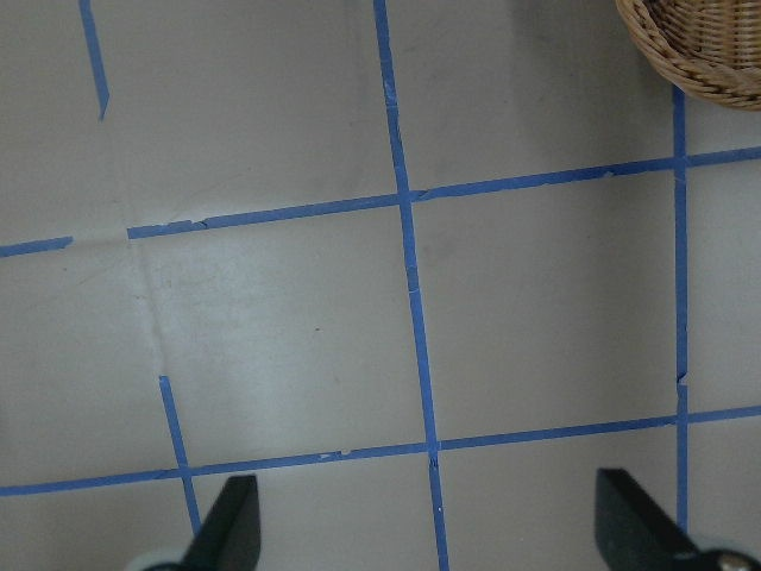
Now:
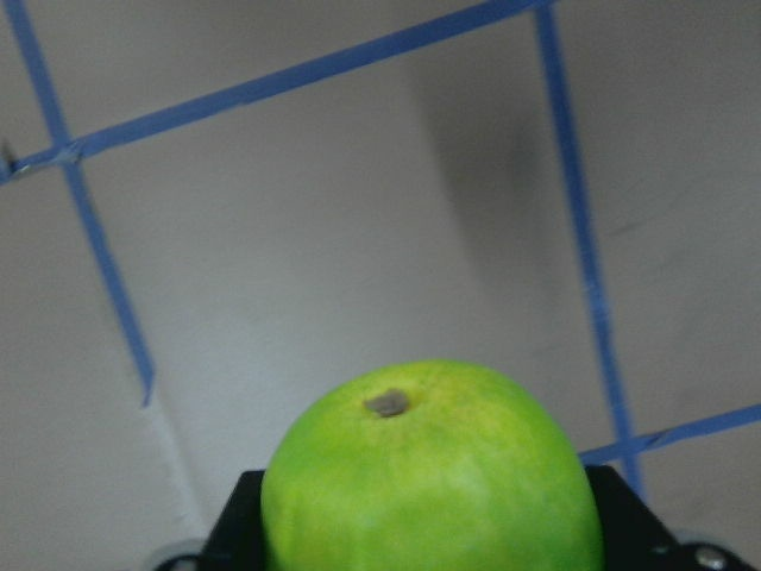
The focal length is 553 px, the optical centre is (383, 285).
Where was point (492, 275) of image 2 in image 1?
[327, 68]
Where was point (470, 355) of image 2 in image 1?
[310, 120]
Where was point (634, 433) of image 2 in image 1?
[410, 188]
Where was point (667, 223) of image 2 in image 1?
[436, 47]
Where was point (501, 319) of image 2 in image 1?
[331, 98]
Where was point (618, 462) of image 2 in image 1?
[398, 207]
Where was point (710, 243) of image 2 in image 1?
[462, 64]
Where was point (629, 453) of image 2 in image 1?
[406, 202]
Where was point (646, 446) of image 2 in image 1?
[417, 198]
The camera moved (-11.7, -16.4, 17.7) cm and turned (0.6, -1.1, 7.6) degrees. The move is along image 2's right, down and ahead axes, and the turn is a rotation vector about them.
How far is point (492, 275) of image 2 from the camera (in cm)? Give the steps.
Same point in image 1: (327, 68)
Lens distortion: small
Corrected for the turn = (327, 68) rotated by (-0.6, 1.1, -7.6) degrees = (310, 84)
Parallax in y = 84 - 275 = -191 px
Pixels from centre = 84 - 285 = -201 px
Depth = (focal length · move down - pixels from centre · move ahead) / parallax = (553 · (-16.4) - (-201) · 17.7) / (-191) = (-9069.2 - (-3557.7)) / (-191) = -5511.5 / (-191) = 28.9 cm
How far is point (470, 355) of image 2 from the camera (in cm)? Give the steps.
Same point in image 1: (310, 120)
Lens distortion: small
Corrected for the turn = (310, 120) rotated by (-0.6, 1.1, -7.6) degrees = (300, 137)
Parallax in y = 137 - 355 = -218 px
Pixels from centre = 137 - 285 = -148 px
Depth = (focal length · move down - pixels from centre · move ahead) / parallax = (553 · (-16.4) - (-148) · 17.7) / (-218) = (-9069.2 - (-2619.6)) / (-218) = -6449.6 / (-218) = 29.6 cm
